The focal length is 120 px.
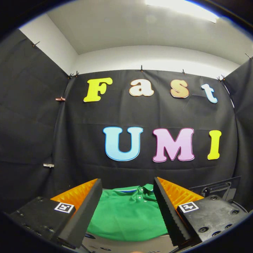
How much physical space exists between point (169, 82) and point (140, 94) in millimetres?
359

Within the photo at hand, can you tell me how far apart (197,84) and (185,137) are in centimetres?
74.6

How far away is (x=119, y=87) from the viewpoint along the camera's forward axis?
112.6 centimetres

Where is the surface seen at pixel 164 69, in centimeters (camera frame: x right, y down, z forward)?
(48.6, -84.9, 125.3)

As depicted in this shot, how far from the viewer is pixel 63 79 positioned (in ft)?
3.620

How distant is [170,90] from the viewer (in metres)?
1.065

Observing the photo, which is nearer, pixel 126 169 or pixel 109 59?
pixel 126 169

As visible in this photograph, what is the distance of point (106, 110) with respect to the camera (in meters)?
1.063

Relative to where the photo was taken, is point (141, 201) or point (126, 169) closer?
point (141, 201)

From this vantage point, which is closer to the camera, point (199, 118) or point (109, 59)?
point (199, 118)

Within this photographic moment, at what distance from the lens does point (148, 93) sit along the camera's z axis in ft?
3.548

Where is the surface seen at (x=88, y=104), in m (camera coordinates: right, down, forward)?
(-0.385, -0.257, 1.104)

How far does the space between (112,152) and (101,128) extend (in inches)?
10.23

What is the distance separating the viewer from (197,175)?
801 millimetres

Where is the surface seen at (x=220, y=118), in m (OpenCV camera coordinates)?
(0.991, -0.106, 0.912)

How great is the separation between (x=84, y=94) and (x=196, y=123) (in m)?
1.176

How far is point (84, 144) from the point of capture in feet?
3.250

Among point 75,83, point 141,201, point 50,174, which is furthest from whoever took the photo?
point 75,83

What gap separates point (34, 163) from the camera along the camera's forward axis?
68.2cm

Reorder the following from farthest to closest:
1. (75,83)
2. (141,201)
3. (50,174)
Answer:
1. (75,83)
2. (50,174)
3. (141,201)

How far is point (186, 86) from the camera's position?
1060 millimetres

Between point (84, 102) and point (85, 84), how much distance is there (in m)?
0.284

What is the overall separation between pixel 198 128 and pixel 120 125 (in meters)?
0.725
